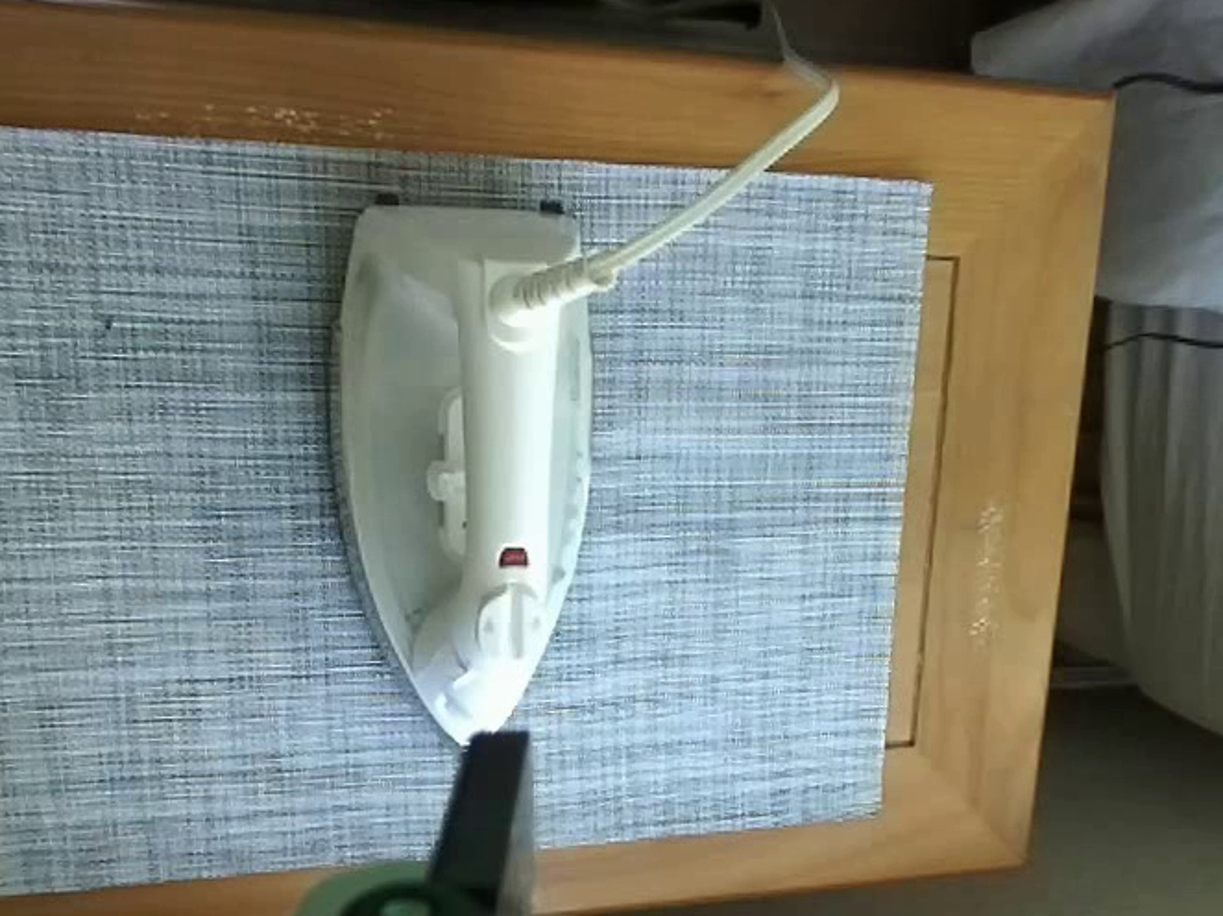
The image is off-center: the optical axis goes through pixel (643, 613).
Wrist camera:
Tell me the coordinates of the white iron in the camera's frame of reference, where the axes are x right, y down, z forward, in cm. (-6.7, -9.3, 50.9)
